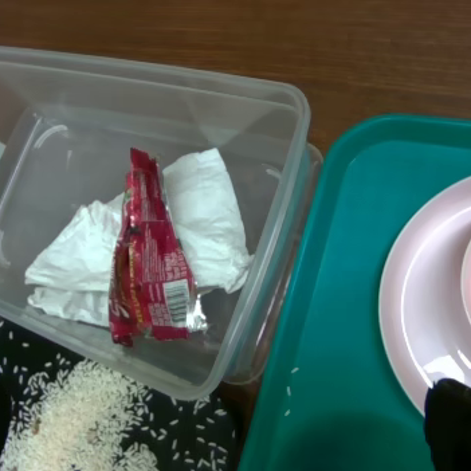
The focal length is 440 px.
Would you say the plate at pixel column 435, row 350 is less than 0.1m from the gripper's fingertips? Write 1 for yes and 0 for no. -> 0
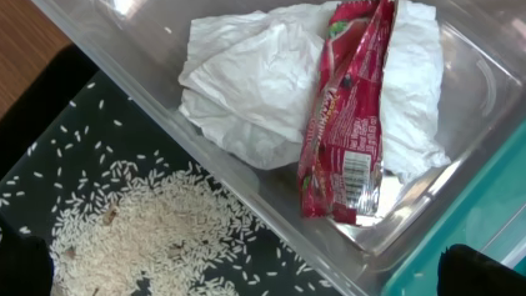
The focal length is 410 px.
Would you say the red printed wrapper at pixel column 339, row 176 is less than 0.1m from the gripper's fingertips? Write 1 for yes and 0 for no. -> 0
